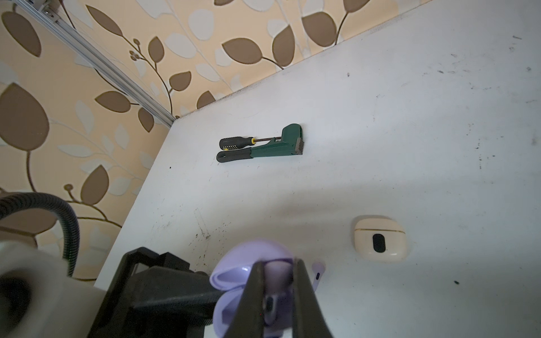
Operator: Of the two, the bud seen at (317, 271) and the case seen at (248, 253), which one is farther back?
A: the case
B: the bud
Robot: B
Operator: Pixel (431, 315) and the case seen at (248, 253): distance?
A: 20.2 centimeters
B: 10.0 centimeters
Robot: A
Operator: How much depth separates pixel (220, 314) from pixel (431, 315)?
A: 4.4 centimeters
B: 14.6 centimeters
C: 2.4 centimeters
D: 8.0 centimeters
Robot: D
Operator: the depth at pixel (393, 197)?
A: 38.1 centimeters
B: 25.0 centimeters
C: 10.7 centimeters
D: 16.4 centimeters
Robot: B
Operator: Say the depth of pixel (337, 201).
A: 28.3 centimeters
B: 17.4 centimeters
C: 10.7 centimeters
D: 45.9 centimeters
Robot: A
